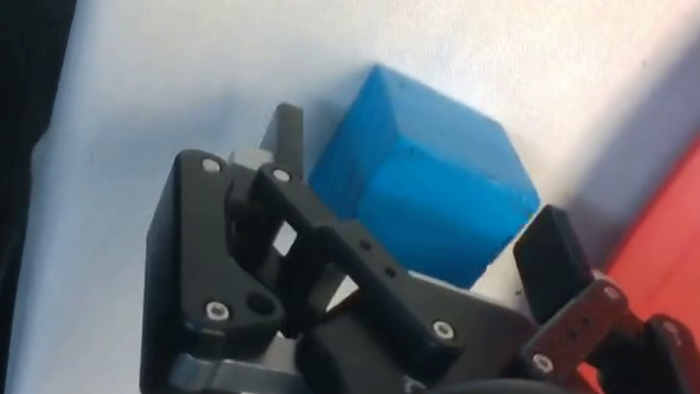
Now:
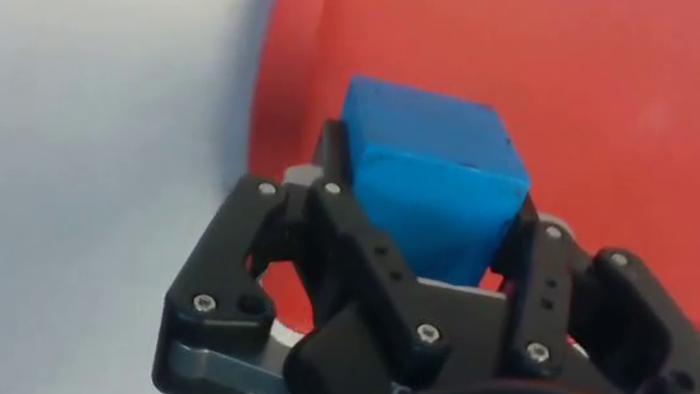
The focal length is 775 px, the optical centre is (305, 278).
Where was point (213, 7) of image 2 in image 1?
[602, 96]
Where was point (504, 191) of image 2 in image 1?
moved
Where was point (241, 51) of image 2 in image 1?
[609, 151]
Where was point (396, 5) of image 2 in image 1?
out of view
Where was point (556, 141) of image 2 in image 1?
out of view
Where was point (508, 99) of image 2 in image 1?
out of view
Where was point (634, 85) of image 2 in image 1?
out of view
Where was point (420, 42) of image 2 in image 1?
out of view
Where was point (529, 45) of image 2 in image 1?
out of view
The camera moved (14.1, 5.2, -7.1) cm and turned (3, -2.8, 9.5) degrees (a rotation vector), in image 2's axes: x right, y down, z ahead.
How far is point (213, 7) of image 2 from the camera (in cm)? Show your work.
Match in image 1: (602, 96)
Lens distortion: small
Without the rotation = (602, 96) rotated by (-3, 2.8, -9.5) degrees = (611, 85)
Parallax in x = 611 - 213 = 398 px
Pixels from centre = 611 - 305 = 306 px
Depth = (focal length * move right - pixels from centre * move ahead) / parallax = (775 * 14.1 - 306 * (-7.1)) / 398 = (10927.5 - (-2172.6)) / 398 = 13100.1 / 398 = 32.9 cm
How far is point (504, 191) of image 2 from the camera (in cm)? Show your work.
Match in image 1: it moved, so can't triangulate
Estimated depth ~ 20.4 cm
